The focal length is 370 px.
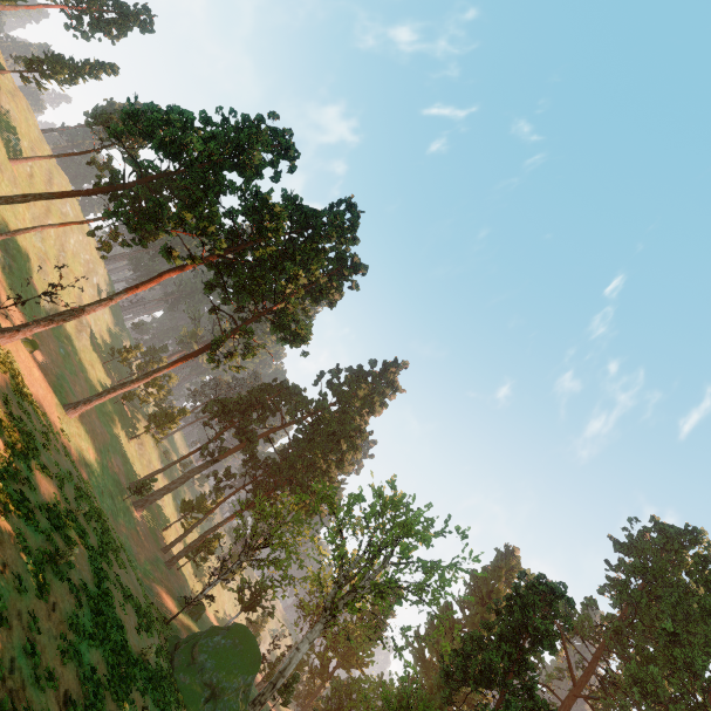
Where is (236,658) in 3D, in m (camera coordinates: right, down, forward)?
(-8.65, 21.88, 27.36)

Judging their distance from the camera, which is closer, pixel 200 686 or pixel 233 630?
pixel 200 686

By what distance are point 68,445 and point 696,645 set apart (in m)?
59.2

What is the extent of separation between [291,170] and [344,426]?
33992 mm

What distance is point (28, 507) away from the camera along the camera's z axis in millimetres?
15336

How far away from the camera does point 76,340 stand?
5135cm

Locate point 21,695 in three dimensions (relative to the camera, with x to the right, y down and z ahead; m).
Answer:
(-8.22, 8.35, 9.26)

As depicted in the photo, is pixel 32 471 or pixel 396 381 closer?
pixel 32 471

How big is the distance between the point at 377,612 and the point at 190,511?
112 feet

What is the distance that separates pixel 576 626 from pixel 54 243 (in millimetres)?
90699

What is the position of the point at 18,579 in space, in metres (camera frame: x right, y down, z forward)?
(-10.48, 6.93, 11.61)

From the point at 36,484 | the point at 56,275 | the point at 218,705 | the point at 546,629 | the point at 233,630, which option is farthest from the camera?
the point at 56,275

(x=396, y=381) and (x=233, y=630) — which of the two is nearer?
(x=233, y=630)

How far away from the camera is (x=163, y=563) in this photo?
135 feet

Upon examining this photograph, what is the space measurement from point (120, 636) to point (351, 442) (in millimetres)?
37160

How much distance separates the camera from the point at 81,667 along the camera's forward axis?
12.8 meters

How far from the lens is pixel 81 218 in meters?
69.4

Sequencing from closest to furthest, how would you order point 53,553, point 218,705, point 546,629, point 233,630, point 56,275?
point 53,553 < point 218,705 < point 233,630 < point 546,629 < point 56,275

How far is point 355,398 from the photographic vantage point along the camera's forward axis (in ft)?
180

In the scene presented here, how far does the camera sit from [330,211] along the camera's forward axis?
4335 cm

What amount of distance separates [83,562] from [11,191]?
53.2 m

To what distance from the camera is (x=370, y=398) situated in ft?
189

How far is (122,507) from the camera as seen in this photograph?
3848cm
